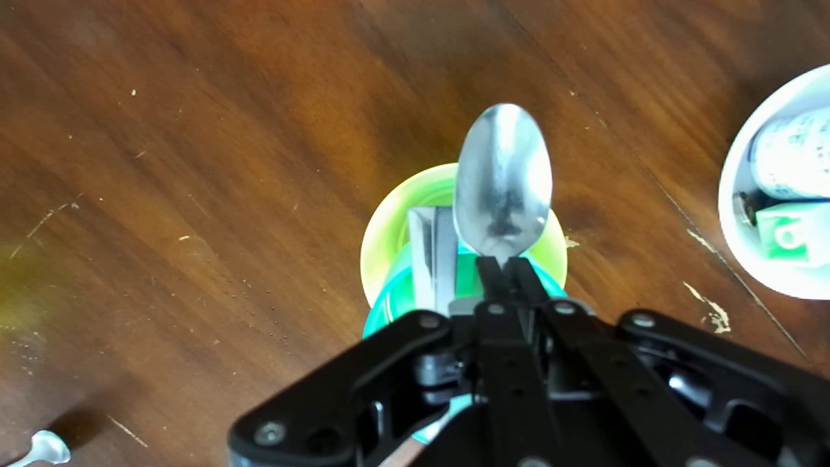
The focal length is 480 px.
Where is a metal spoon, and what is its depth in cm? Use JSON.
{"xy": [502, 180], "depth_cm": 16.3}
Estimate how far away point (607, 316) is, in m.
0.333
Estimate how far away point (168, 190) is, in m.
0.322
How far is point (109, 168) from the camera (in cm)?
32.0
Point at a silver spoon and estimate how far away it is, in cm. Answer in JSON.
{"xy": [50, 440], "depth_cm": 35.2}
